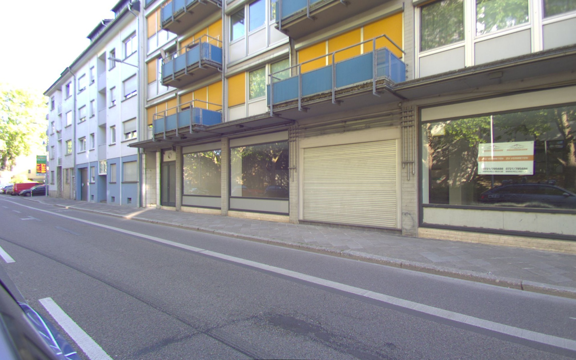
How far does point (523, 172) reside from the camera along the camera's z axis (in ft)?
21.2

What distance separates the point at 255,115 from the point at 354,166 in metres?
4.88

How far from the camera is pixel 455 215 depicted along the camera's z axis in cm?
730

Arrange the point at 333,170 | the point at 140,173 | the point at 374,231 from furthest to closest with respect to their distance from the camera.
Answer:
the point at 140,173, the point at 333,170, the point at 374,231

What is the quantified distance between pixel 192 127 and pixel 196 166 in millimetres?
4401

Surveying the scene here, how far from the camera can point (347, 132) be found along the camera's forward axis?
30.2 feet

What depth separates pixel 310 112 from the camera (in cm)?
935

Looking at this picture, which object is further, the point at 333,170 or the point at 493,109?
the point at 333,170

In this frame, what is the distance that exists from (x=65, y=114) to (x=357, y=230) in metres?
34.7

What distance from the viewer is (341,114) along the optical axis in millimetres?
9251

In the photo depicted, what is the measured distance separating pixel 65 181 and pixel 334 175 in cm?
3295

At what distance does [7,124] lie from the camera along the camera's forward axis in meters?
72.9

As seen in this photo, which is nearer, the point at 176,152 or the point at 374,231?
the point at 374,231

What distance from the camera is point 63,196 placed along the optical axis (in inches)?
1261

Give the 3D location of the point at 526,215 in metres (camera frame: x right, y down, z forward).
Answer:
(5.20, 0.77, 6.41)

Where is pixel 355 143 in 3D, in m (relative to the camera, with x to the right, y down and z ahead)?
(2.19, -1.06, 9.12)

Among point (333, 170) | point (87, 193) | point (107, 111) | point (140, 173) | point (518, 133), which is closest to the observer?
point (333, 170)

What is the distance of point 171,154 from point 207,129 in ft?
17.5

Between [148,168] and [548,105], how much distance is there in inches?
733

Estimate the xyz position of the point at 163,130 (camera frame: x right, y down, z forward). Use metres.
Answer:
(-5.65, -2.19, 14.04)

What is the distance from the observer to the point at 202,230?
10.1 m

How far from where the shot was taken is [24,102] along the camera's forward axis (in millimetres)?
74983

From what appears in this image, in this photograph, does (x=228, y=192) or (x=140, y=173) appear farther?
(x=140, y=173)
